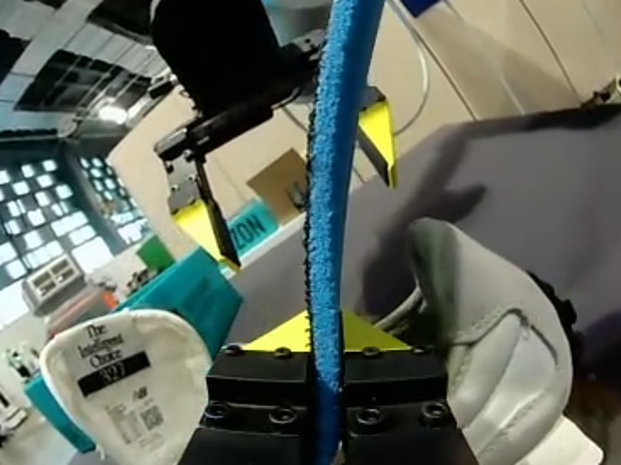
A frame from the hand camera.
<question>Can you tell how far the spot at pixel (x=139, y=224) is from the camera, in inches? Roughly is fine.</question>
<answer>322 in</answer>
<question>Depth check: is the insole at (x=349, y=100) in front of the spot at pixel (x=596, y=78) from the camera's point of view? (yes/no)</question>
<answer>Yes</answer>
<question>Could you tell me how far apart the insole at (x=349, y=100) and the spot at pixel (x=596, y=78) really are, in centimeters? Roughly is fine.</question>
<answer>281 cm</answer>
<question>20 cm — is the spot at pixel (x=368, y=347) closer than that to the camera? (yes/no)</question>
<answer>Yes</answer>
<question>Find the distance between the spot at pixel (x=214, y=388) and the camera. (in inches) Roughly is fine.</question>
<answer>3 in</answer>
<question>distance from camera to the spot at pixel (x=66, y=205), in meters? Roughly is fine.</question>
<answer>7.68 m</answer>
